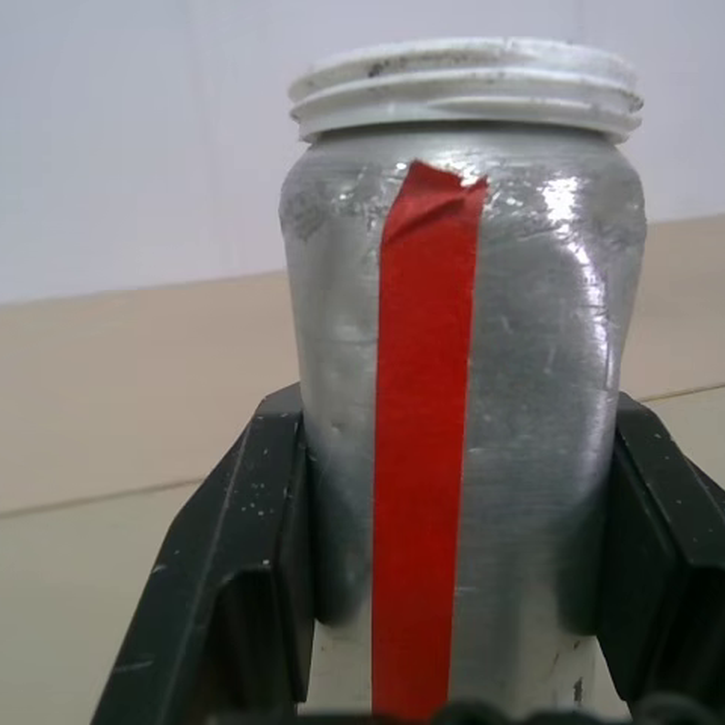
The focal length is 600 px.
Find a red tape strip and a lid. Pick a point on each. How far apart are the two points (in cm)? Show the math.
Red tape strip: pixel (428, 263), depth ≈ 6.0 cm
Lid: pixel (447, 79), depth ≈ 5.8 cm
Gap in the image plane ≈ 1.8 cm
Depth gap = 6.0 - 5.8 = 0.2 cm
Straight-line distance = √(gap in the image plane² + depth gap²) = √(1.8² + 0.2²) = 1.8 cm
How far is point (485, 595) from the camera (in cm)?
6.7
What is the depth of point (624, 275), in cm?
6.4
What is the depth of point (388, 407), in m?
0.062
